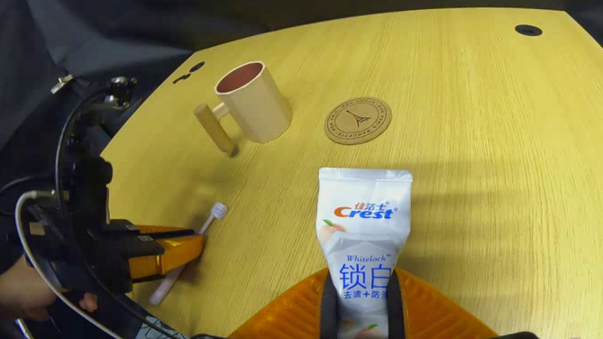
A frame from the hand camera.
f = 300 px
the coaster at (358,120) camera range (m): 0.370
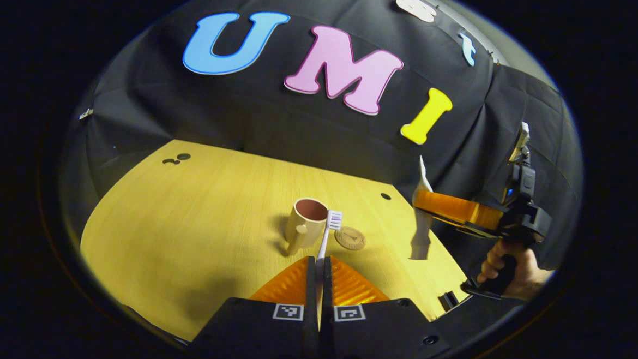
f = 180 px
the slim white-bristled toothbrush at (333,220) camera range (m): 0.176
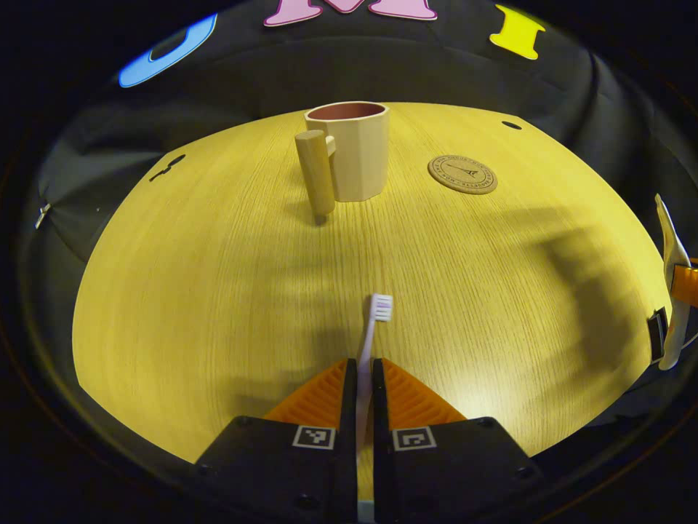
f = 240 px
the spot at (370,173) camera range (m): 0.206
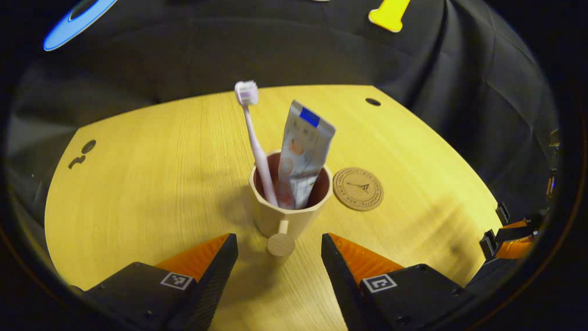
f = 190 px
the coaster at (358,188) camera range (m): 0.286
